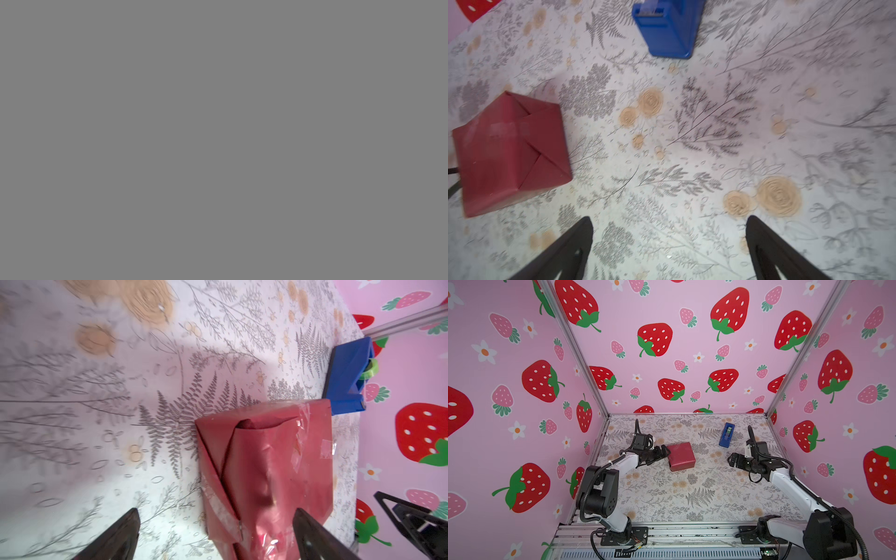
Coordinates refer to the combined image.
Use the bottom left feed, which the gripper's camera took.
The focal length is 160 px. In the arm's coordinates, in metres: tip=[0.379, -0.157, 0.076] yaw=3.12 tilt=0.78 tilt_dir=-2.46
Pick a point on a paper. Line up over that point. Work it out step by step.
Paper: at (266, 461)
Where the gripper would land: (171, 485)
Gap right in the picture ≈ 0.030 m
Gap up in the picture ≈ 0.030 m
Picture right, in the arm's axes = (cos(yaw), sin(yaw)) = (cos(3.12), sin(3.12)) = (-1.000, 0.022)
Picture up, in the arm's axes = (-sin(yaw), cos(yaw)) = (-0.022, -1.000)
Move = gap right × picture right + gap up × picture up = 0.030 × (-1.000, 0.022) + 0.030 × (-0.022, -1.000) = (-0.031, -0.029) m
New position = tip + move = (0.379, -0.157) + (-0.031, -0.029) = (0.348, -0.186) m
Length of the move = √((-0.031)² + (-0.029)²) = 0.042 m
Already lined up (within 0.02 m)? 0.042 ≥ 0.02, so no
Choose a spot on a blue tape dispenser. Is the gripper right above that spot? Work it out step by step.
Blue tape dispenser: at (346, 377)
Where the gripper would land: (171, 485)
Gap right in the picture ≈ 0.368 m
Gap up in the picture ≈ 0.152 m
Picture right, in the arm's axes = (cos(yaw), sin(yaw)) = (cos(3.12), sin(3.12)) = (-1.000, 0.022)
Picture up, in the arm's axes = (-sin(yaw), cos(yaw)) = (-0.022, -1.000)
Move = gap right × picture right + gap up × picture up = 0.368 × (-1.000, 0.022) + 0.152 × (-0.022, -1.000) = (-0.371, -0.144) m
New position = tip + move = (0.379, -0.157) + (-0.371, -0.144) = (0.008, -0.301) m
Length of the move = √((-0.371)² + (-0.144)²) = 0.398 m
Lined up (within 0.02 m)? 0.398 ≥ 0.02, so no
